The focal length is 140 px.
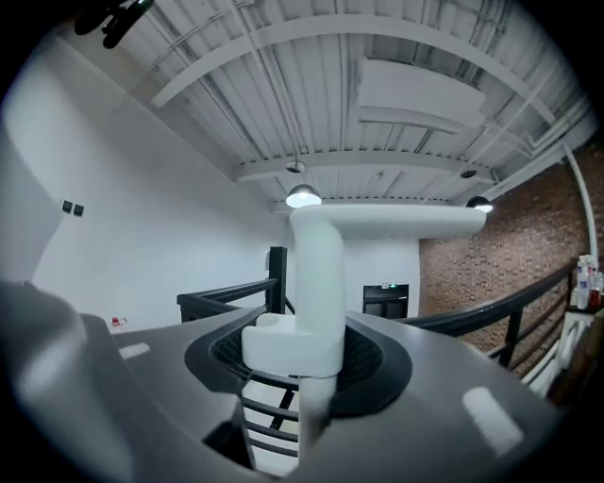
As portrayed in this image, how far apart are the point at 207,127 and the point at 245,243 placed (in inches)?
90.51

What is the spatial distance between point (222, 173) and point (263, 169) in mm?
747

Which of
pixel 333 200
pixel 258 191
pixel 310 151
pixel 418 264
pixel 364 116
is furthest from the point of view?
pixel 418 264

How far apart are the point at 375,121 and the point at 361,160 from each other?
2.718 ft

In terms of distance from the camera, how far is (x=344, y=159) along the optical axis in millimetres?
2099

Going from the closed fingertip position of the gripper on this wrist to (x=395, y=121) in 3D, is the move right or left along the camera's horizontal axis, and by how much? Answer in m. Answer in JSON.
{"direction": "right", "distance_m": 1.102}

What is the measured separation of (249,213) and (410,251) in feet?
19.281

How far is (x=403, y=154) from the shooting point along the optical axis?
6.174 feet

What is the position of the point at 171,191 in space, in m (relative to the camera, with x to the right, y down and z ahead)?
(-1.579, -0.579, 1.360)

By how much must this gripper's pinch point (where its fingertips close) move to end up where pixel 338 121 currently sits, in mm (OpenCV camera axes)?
(548, -1665, 1477)

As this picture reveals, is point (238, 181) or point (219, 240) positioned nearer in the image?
point (219, 240)

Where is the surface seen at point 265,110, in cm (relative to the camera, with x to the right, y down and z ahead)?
(-43.6, -168.1, 146.6)

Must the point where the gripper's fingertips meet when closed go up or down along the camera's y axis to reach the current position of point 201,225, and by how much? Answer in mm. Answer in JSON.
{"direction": "up", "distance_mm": 243}

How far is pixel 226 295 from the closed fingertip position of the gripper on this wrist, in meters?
0.738

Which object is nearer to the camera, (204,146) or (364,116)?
(364,116)

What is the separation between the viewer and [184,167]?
1.481m

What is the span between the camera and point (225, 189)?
2.316 metres

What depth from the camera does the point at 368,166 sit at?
2054 millimetres

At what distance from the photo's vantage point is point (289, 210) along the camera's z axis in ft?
13.856

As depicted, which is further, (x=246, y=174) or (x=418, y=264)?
(x=418, y=264)

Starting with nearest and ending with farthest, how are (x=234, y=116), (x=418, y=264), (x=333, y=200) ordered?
(x=234, y=116), (x=333, y=200), (x=418, y=264)

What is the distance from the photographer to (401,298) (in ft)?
15.279

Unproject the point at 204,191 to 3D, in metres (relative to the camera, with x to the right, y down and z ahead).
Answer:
(-1.443, -0.728, 1.877)

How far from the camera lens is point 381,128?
5.161 ft

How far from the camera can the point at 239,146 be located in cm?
209.4

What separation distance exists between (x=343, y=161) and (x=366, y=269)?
13.949ft

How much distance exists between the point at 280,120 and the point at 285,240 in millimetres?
4288
